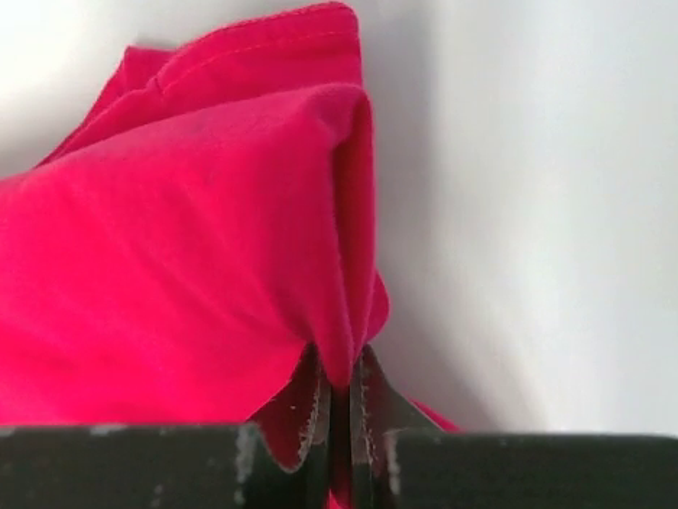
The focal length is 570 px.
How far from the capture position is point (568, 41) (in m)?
0.15

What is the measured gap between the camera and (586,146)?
0.16 m

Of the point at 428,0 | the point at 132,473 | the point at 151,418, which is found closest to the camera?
the point at 132,473

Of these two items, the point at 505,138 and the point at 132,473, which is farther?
the point at 505,138

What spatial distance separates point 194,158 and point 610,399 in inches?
6.06

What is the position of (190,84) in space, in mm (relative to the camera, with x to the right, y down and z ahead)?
(-47, -54, 181)

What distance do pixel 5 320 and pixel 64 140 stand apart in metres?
0.08

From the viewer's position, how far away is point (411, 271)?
181mm

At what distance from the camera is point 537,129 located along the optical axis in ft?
0.52

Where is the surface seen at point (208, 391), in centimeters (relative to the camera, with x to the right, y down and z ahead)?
(-4.6, 4.8, 19.9)

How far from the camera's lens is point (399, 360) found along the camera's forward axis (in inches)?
7.65

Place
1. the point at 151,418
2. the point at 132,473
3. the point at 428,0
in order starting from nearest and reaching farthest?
the point at 132,473 → the point at 428,0 → the point at 151,418

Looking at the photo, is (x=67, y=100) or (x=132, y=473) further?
(x=67, y=100)

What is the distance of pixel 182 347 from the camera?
19.6 cm

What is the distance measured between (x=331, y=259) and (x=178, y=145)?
0.189ft

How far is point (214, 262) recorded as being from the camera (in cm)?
17.5

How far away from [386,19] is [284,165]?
0.05 meters

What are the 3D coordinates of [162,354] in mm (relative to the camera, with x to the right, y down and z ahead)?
(-63, 36, 201)

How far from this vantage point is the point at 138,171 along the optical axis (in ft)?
0.57

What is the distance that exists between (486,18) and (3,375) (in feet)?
0.70

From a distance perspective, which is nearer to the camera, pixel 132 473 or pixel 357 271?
pixel 132 473

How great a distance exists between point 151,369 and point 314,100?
0.381 feet

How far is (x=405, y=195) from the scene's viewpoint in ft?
0.57
